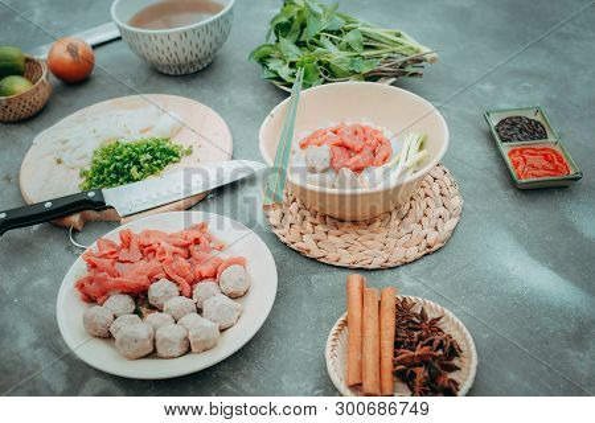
the white round plate seen at (187, 362) measured width ... 8.9 inches
the white ceramic bowl seen at (358, 110) width across ... 8.9 inches
straight-line distance the cinnamon stick seen at (355, 327) to the woven basket seen at (399, 387) ... 2.9 inches
depth reading for the woven rattan placemat ... 38.9 inches
